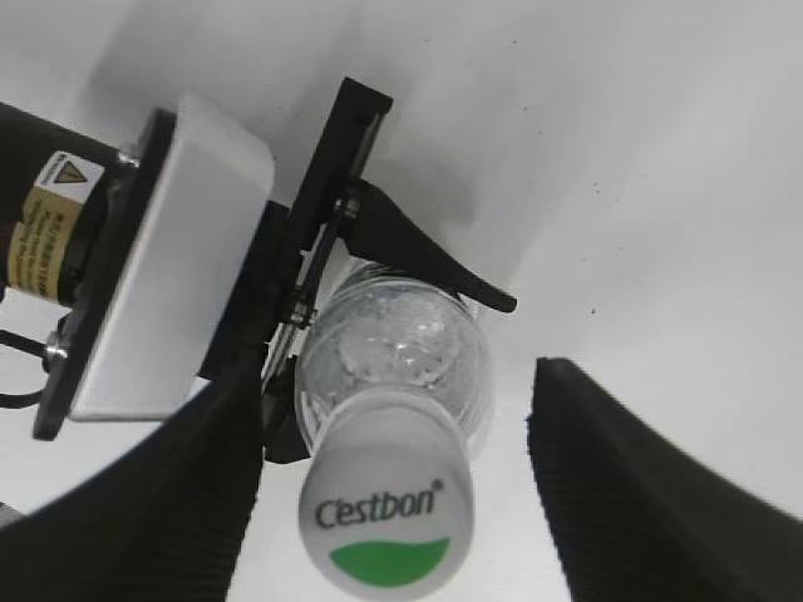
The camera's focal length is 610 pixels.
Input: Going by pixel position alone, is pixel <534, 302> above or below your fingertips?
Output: Above.
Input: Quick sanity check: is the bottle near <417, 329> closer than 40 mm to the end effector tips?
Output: No.
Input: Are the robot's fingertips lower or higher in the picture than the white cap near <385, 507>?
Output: Higher.
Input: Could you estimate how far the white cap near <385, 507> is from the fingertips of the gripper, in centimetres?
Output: 2.1 cm.
